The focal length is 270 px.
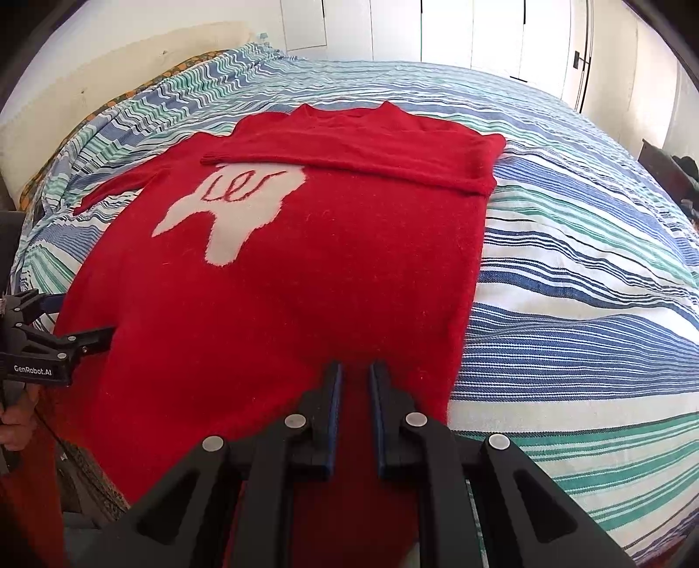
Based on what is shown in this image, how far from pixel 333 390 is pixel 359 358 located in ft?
0.069

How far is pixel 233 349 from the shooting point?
10.6 centimetres

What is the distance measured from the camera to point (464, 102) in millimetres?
366

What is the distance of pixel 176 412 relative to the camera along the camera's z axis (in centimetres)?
9.1

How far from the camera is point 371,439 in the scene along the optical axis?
0.278 ft

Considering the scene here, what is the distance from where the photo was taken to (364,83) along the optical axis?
525 mm

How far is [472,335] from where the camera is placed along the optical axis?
10.3cm

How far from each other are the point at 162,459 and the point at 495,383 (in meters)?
0.139

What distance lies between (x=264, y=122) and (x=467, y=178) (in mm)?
305

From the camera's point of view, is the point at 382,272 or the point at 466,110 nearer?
the point at 382,272

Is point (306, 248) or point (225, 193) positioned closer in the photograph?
point (306, 248)

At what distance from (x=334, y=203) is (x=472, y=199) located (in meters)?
0.091

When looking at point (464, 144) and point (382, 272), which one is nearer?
point (382, 272)

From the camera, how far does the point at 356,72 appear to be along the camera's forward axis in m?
0.755

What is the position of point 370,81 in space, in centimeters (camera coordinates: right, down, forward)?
(4.5, -60.1, 55.7)

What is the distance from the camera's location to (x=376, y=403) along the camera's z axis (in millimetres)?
82

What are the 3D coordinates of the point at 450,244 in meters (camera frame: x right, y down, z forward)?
(0.051, -0.029, 0.133)

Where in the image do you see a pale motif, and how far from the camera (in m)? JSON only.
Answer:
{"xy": [232, 210], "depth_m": 0.162}
